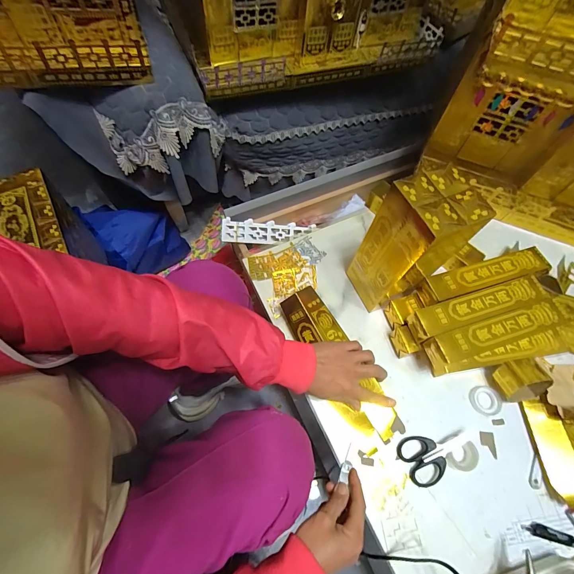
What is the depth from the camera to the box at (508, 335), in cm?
46.5
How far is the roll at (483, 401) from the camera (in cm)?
48.5
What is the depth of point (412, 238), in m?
0.422
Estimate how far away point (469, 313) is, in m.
0.457
